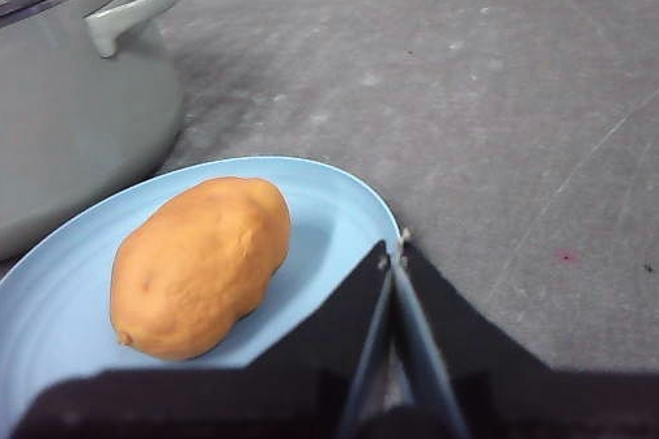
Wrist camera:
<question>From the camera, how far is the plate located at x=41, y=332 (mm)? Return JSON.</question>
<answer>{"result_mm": 288}</answer>
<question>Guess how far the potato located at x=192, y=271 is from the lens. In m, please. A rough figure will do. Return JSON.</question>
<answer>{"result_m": 0.24}</answer>
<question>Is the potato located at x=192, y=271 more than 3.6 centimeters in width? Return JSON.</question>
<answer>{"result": true}</answer>
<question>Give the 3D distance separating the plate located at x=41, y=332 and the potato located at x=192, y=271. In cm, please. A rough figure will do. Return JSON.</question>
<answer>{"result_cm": 11}</answer>
